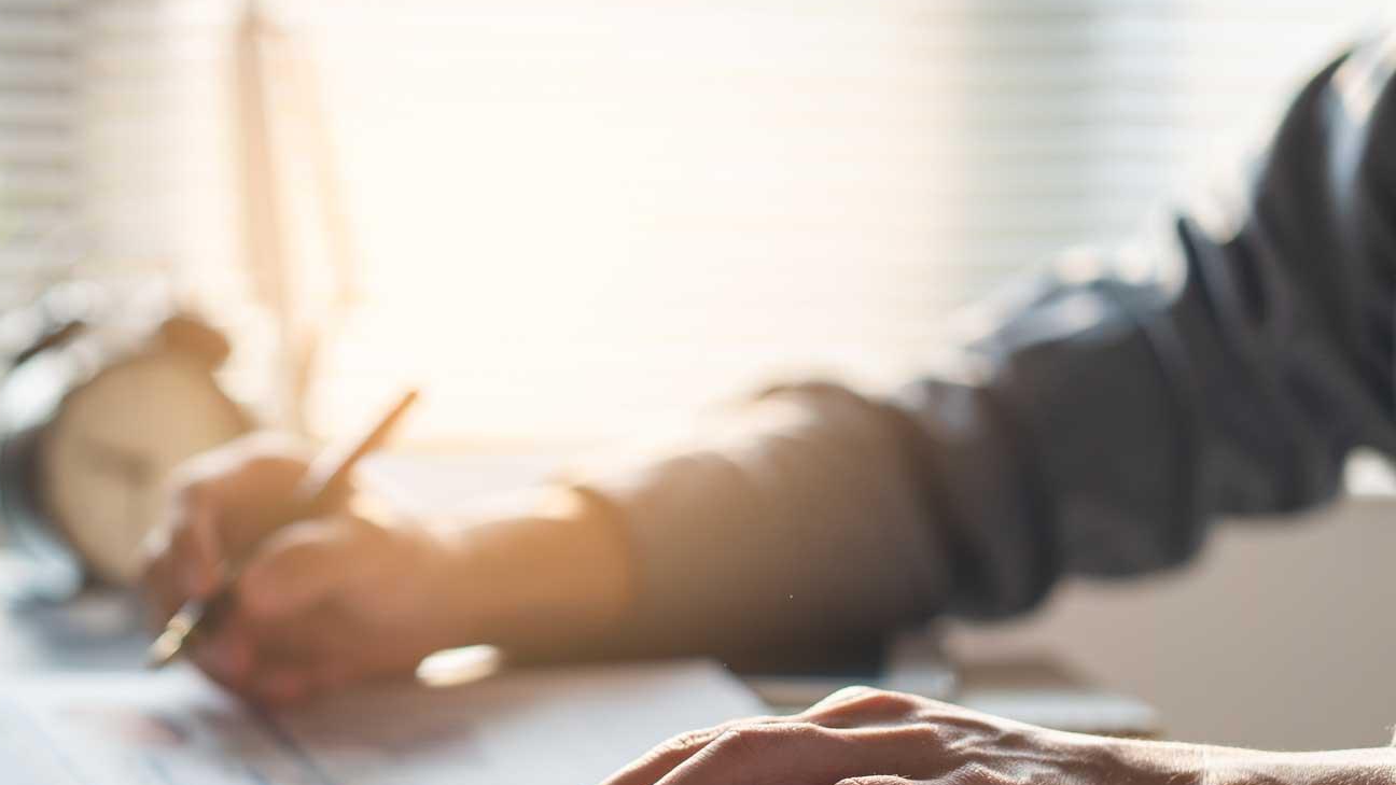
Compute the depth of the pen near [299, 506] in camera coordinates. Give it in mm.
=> 941
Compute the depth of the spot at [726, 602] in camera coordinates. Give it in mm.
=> 991
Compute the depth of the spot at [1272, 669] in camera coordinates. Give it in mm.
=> 1524
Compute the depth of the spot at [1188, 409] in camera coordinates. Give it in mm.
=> 1038
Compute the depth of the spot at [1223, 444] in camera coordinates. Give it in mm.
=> 1049
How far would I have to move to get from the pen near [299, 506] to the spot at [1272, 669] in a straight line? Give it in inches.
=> 30.3
